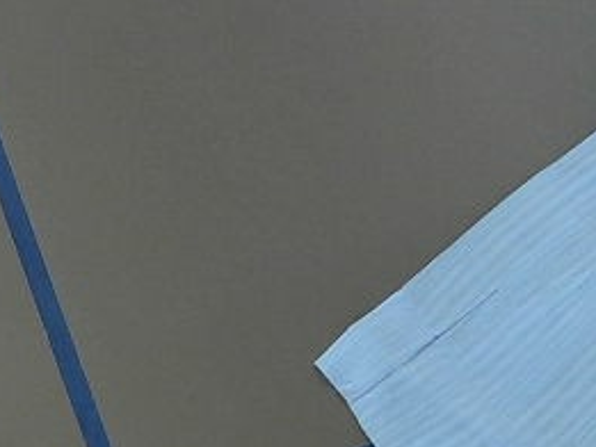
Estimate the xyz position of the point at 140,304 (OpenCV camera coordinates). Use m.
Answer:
(-0.070, 0.036, 0.468)

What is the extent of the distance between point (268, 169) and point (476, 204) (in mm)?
93

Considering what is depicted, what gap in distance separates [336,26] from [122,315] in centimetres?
16.6

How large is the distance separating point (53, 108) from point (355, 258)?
15.8cm

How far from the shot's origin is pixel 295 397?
45.2 centimetres

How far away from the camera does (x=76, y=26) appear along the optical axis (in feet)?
1.678

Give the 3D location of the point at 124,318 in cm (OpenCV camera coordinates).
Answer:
(-7.7, 4.2, 46.6)

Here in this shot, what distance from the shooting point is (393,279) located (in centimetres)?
46.7

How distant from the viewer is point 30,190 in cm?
48.7

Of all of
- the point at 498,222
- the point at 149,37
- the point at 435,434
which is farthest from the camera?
the point at 149,37

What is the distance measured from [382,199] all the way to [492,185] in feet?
0.158

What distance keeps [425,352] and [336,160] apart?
9.6cm

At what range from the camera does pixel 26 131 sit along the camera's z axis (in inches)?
19.53

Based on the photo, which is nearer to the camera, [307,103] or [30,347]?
[30,347]

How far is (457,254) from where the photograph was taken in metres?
0.468

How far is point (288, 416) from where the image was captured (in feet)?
1.476

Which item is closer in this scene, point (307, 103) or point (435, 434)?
point (435, 434)

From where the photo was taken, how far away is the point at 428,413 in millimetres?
444

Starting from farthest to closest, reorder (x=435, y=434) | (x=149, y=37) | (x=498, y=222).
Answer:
(x=149, y=37) > (x=498, y=222) > (x=435, y=434)

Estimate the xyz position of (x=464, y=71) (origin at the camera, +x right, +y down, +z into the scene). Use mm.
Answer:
(74, -67, 495)

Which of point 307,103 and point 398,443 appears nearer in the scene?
point 398,443

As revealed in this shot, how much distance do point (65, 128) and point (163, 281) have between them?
0.088m

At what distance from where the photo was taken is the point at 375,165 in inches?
19.01
